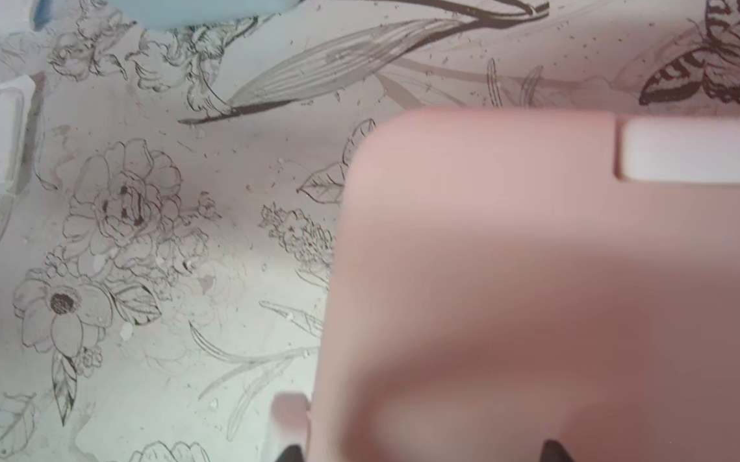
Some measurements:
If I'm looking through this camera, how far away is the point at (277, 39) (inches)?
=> The depth is 13.1 inches.
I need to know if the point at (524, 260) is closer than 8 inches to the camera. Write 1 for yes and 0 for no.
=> 1
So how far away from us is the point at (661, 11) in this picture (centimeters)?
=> I'd estimate 23.8 centimeters.
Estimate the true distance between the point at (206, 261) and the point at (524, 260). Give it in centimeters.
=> Roughly 26.7 centimeters.
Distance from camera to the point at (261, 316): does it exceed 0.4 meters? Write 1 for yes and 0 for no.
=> 0
